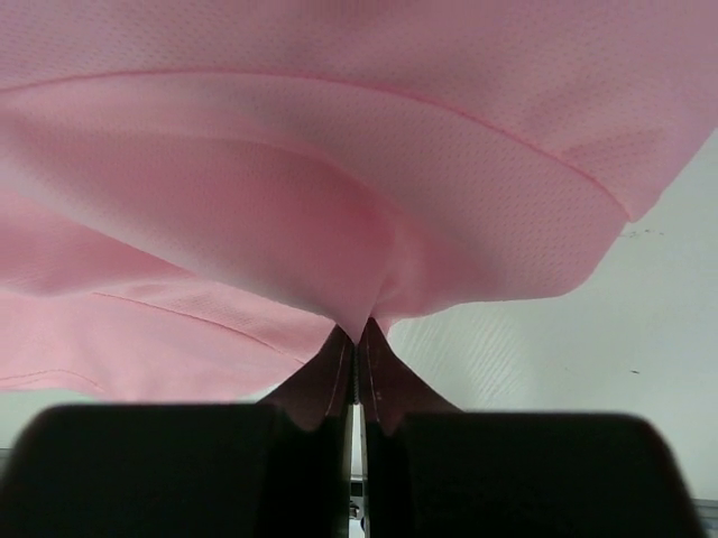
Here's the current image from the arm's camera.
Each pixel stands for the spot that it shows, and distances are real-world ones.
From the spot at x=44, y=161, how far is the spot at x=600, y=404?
It's about 28.1 centimeters.
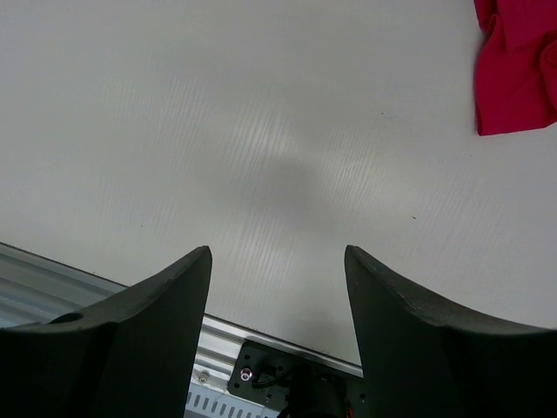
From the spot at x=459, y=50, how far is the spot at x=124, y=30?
It's about 32.7 centimeters.
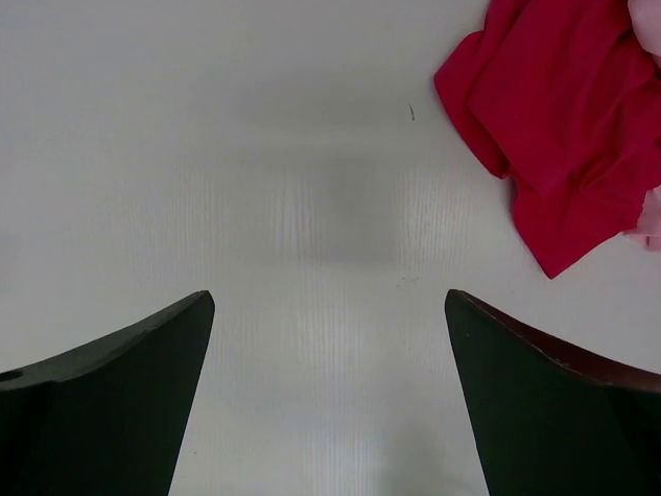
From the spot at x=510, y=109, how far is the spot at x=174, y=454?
It's about 31.1 centimeters.
